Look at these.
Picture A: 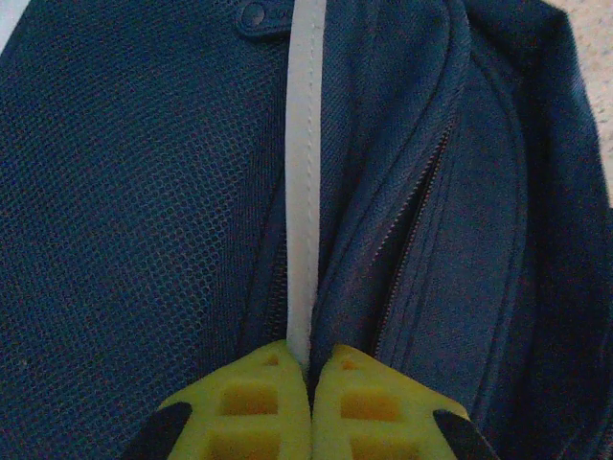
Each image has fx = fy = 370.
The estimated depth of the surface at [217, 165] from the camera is 105 millimeters.
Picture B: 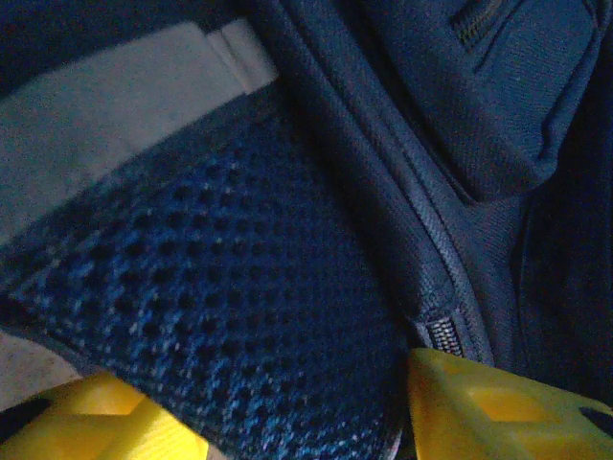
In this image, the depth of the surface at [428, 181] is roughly 82 millimeters.
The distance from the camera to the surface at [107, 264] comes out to 50 millimeters.
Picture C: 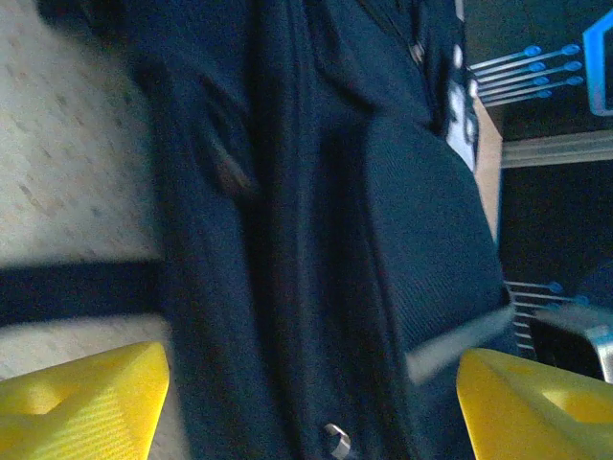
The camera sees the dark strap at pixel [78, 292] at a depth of 150 millimeters.
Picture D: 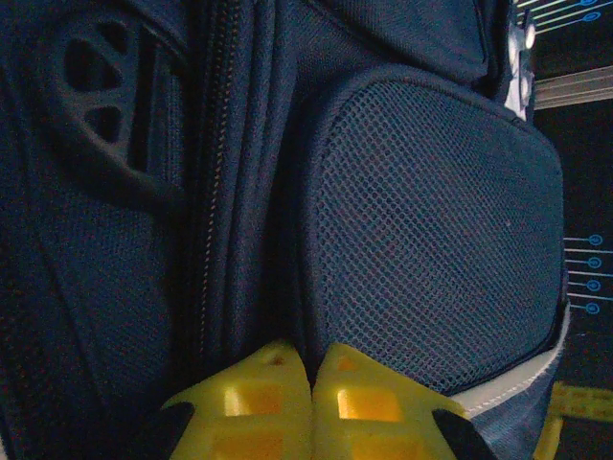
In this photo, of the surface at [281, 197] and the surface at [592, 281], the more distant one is the surface at [592, 281].
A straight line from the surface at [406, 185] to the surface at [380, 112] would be 22 millimeters long.
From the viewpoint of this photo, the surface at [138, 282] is 78 millimeters away.
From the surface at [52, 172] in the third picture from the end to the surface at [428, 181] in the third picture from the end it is 69 millimeters.
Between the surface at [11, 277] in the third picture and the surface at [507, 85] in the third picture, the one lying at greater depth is the surface at [507, 85] in the third picture.
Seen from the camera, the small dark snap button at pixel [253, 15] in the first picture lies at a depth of 111 millimeters.
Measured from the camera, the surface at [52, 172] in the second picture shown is 46 millimeters away.
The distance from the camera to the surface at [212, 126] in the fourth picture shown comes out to 80 millimeters.
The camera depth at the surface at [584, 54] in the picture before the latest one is 473 millimeters.
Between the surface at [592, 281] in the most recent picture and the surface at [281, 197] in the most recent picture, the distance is 701 millimeters.
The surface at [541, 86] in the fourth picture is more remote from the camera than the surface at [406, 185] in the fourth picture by 539 millimeters.
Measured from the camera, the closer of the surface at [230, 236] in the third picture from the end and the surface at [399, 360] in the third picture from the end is the surface at [230, 236] in the third picture from the end.
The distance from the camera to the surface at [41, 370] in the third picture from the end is 89 millimeters.
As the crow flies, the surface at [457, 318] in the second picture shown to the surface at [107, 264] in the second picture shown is 77 millimeters.
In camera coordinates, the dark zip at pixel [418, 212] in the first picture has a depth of 106 millimeters.
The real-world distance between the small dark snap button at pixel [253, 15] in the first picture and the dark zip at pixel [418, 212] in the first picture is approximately 76 millimeters.
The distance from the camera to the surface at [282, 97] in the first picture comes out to 106 millimeters.
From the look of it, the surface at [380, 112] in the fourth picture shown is 102 millimeters from the camera.
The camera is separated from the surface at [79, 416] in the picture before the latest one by 61 millimeters.
